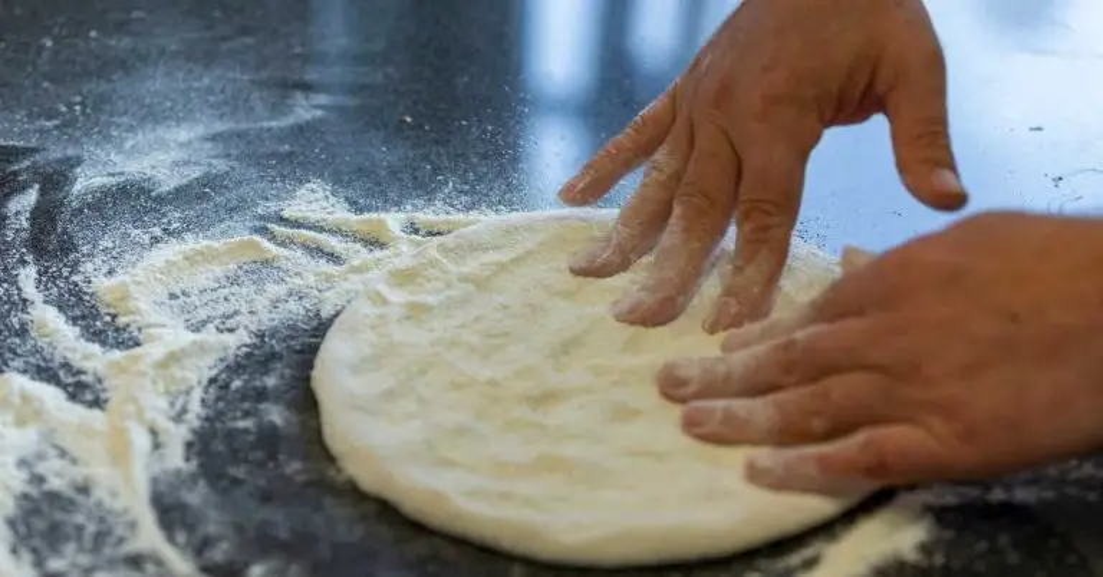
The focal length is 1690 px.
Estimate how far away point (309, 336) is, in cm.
79.9
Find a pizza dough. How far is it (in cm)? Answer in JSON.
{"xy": [540, 405], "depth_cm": 72.8}
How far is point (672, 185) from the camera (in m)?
0.827
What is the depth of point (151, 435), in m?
0.728
